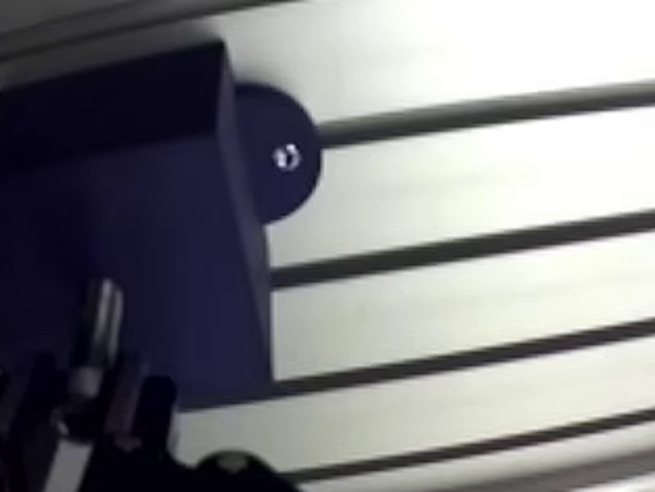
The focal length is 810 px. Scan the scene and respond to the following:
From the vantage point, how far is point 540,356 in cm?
31.0

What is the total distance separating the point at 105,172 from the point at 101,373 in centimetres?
4.6

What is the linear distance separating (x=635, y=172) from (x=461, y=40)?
0.082 meters

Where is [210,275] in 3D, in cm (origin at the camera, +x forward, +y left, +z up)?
(19.4, 2.8, -0.7)

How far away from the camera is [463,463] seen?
0.337 metres

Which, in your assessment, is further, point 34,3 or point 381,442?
point 381,442

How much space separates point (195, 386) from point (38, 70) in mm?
111

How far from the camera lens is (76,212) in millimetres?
183

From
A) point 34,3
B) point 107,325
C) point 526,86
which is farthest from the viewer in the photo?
point 526,86

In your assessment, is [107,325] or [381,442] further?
[381,442]

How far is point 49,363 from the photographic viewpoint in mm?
164

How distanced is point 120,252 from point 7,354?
0.046 metres

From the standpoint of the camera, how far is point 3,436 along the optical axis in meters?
0.132

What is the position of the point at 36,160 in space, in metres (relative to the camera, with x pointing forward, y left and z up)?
(0.180, 0.068, 0.021)

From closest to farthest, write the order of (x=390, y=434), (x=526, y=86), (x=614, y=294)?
(x=526, y=86), (x=614, y=294), (x=390, y=434)

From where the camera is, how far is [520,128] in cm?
26.0

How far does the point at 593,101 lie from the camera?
262mm

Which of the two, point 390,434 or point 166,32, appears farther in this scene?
point 390,434

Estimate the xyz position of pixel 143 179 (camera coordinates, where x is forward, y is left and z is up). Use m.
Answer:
(0.179, 0.042, 0.015)

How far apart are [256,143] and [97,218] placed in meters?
0.068

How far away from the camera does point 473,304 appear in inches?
11.58

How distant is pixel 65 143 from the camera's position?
18.6 centimetres

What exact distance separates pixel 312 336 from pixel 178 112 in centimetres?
12.7
